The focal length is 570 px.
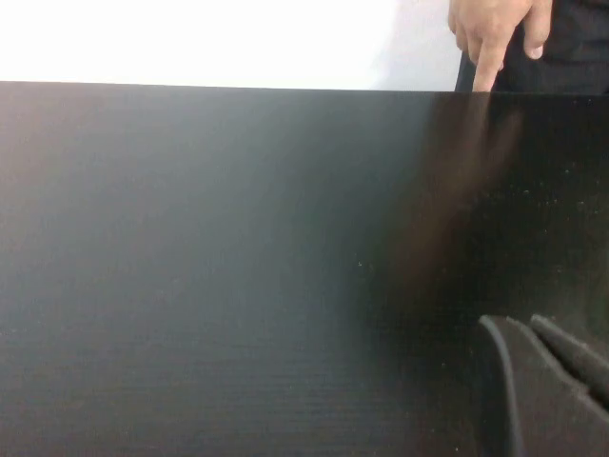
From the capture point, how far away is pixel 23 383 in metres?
0.310

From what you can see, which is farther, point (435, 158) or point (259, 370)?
point (435, 158)

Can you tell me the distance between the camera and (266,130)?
49.8 cm

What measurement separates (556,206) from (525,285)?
0.085 m

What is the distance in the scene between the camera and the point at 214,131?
50.3 centimetres

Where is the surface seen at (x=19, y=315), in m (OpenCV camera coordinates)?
(-0.169, 0.048, 0.349)

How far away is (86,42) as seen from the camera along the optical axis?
0.611 meters

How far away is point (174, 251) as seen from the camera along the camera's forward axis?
38.3 centimetres

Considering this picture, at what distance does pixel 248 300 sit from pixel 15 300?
146 mm

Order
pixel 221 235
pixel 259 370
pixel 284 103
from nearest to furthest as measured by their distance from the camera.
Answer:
1. pixel 259 370
2. pixel 221 235
3. pixel 284 103

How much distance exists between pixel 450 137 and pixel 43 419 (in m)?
0.347

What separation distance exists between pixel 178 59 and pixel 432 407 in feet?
1.577

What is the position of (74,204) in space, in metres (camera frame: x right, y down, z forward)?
(-0.170, -0.024, 0.435)

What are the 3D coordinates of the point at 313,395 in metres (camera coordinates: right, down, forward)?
(0.006, 0.080, 0.289)

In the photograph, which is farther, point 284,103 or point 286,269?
point 284,103

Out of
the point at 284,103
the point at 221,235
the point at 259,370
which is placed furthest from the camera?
the point at 284,103

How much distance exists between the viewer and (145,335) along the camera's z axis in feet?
1.077

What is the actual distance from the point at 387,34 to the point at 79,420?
19.31 inches

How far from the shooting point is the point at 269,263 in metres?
0.370

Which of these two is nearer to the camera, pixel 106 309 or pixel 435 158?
pixel 106 309

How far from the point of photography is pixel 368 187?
425mm

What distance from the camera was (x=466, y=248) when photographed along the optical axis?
36.4 centimetres

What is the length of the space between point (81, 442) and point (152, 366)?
0.166 ft
